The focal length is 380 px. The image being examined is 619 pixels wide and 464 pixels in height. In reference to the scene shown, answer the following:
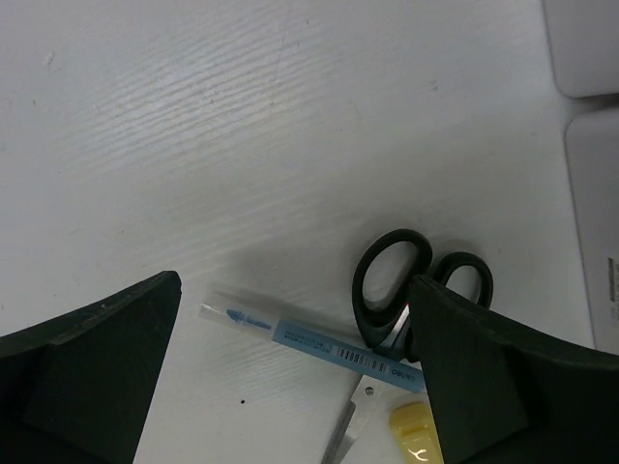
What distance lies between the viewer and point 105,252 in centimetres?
19.0

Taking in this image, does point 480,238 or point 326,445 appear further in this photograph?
point 326,445

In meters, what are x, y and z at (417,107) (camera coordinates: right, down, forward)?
(0.048, -0.056, 0.162)

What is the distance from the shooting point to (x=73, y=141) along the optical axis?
0.176m

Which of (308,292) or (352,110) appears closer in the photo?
(352,110)

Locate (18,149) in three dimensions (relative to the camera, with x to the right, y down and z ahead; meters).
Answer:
(-0.138, -0.042, 0.179)

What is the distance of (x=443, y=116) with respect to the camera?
0.162 meters

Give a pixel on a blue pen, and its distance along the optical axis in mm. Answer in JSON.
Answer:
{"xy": [319, 342], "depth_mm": 182}

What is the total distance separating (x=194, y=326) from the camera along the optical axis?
19.8 centimetres

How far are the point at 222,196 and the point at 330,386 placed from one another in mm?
114

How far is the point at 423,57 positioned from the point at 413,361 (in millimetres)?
139

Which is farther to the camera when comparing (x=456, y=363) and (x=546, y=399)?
(x=456, y=363)

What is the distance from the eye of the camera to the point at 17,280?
7.80 inches

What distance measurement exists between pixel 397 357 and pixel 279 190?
0.327ft

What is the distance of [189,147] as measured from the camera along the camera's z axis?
174mm

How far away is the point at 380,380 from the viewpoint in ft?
0.598

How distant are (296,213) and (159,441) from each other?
16.0cm

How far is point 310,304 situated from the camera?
0.190 m
